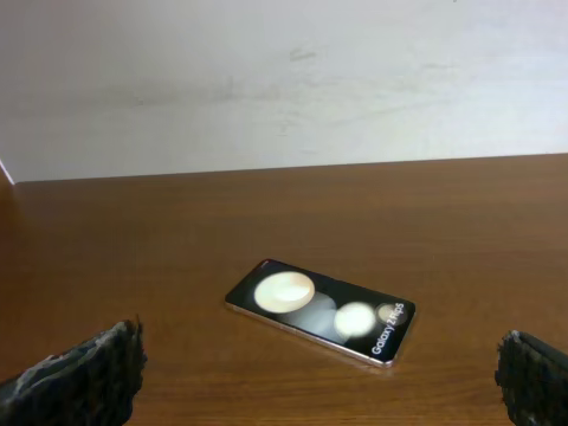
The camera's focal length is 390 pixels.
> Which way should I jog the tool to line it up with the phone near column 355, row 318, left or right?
right
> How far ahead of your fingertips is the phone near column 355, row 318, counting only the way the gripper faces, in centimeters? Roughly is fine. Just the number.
18
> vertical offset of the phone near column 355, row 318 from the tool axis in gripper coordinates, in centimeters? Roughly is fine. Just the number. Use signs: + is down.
15
